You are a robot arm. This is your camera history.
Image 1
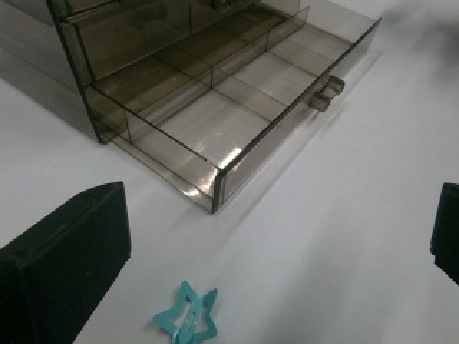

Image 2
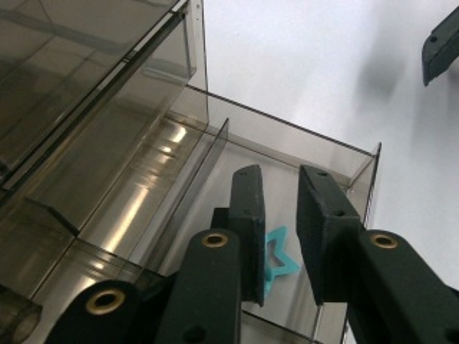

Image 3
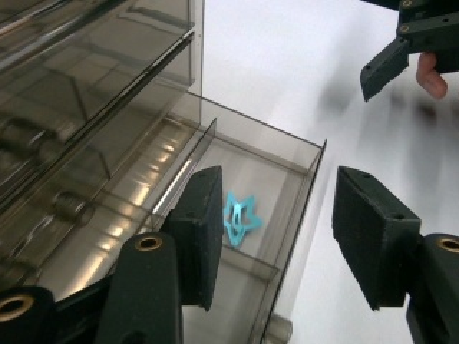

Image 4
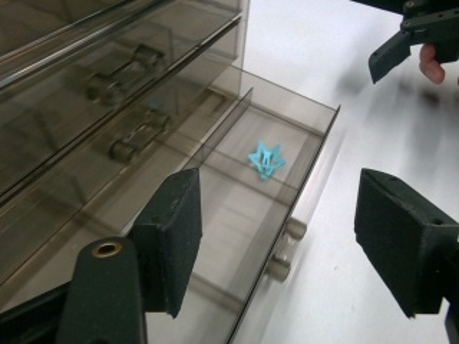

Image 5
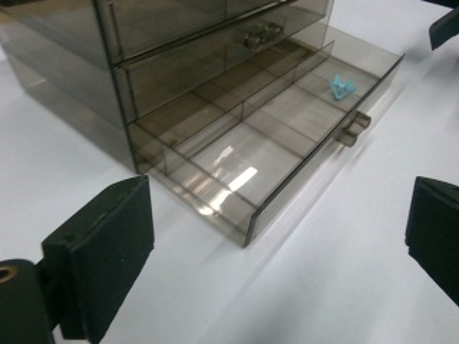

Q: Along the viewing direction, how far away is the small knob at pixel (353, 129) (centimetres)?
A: 20.9 cm.
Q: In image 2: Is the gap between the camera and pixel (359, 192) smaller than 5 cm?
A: no
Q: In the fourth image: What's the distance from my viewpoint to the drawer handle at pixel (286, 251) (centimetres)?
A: Roughly 15.7 cm.
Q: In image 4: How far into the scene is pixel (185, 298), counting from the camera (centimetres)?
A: Approximately 15.5 cm.
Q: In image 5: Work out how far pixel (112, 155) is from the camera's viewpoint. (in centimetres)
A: About 20.0 cm from the camera.
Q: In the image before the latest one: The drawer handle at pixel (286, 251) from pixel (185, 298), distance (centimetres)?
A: Looks like 5.5 cm.
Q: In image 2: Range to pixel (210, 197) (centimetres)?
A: It's about 14.4 cm away.
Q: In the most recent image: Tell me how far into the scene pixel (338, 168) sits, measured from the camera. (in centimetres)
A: 20.8 cm, roughly.
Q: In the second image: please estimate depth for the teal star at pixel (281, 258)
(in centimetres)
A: Looks like 12.6 cm.
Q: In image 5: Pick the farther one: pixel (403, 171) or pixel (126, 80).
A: That's pixel (403, 171).
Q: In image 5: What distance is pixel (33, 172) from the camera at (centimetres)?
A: I'd estimate 19.3 cm.
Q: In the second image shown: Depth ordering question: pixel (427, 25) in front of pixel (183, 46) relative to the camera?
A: no
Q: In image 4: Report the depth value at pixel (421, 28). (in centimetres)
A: Its depth is about 22.6 cm.
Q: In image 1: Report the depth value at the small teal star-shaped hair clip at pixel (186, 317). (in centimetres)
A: That's 13.0 cm.
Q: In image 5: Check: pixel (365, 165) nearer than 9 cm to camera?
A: no
